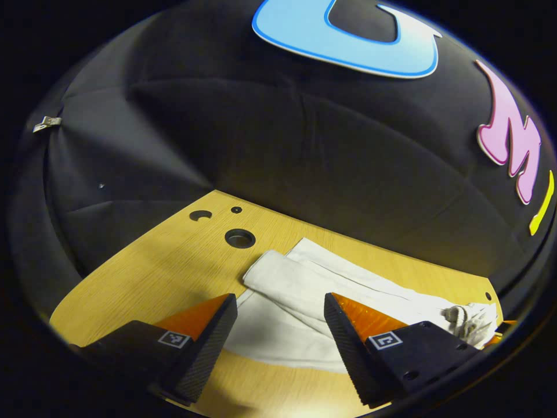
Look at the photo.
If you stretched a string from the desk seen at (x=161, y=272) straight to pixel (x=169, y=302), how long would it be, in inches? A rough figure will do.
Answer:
2
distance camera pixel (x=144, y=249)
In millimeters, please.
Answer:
223
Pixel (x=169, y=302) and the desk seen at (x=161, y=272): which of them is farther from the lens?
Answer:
desk seen at (x=161, y=272)
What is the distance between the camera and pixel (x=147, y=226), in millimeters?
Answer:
395
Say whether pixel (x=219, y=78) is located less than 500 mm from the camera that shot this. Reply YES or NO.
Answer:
YES
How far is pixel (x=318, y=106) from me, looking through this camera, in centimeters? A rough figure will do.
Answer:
22
